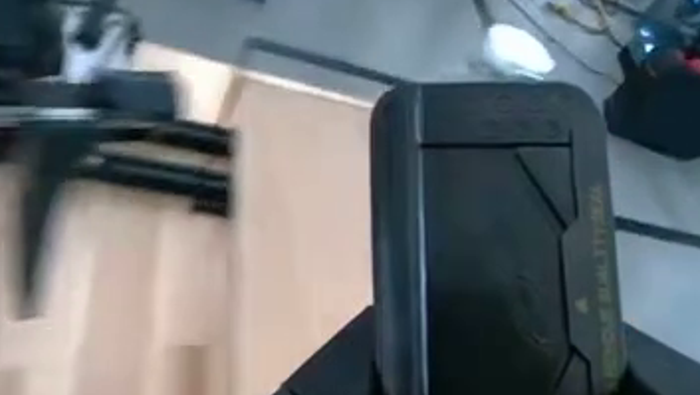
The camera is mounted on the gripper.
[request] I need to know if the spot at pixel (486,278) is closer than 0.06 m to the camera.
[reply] Nope
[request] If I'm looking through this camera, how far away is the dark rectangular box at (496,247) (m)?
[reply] 0.082 m
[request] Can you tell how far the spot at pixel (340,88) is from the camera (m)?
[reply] 2.144 m
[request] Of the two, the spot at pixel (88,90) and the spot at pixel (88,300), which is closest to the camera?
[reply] The spot at pixel (88,90)
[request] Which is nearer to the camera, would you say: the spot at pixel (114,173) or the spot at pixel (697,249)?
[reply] The spot at pixel (114,173)
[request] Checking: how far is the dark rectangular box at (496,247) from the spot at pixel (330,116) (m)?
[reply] 0.397 m
